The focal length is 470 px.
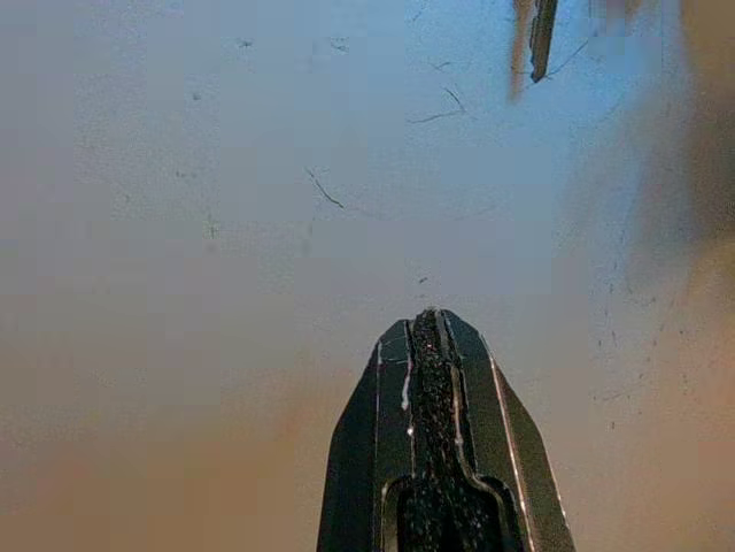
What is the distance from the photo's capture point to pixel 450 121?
0.504 ft

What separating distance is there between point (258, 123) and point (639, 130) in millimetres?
141

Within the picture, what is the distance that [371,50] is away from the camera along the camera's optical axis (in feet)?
0.45

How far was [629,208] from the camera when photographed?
193 millimetres

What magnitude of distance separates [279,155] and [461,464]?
10.7cm

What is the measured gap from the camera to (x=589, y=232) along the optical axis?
192 mm

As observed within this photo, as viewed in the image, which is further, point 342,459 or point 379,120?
point 379,120

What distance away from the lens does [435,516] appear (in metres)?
0.06

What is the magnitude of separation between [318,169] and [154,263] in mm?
59

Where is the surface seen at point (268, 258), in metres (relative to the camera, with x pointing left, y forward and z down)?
(0.034, 0.154, -0.005)

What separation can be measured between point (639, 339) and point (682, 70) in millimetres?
125

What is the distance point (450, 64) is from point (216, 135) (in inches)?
2.95

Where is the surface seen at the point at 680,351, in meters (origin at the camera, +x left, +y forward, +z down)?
(-0.164, 0.247, 0.041)

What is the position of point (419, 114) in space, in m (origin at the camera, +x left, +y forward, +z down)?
(-0.016, 0.150, -0.051)

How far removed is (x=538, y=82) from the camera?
0.16 m

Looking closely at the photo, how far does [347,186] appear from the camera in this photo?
15.3 cm

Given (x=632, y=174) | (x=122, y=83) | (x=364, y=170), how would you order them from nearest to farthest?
(x=122, y=83)
(x=364, y=170)
(x=632, y=174)

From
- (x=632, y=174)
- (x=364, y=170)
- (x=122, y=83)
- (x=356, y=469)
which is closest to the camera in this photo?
(x=356, y=469)

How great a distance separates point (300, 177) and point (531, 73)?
0.276ft

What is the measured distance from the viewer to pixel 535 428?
0.07m

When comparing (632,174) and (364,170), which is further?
(632,174)

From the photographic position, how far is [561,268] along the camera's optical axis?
19.5 cm

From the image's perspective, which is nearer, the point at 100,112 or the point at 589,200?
the point at 100,112
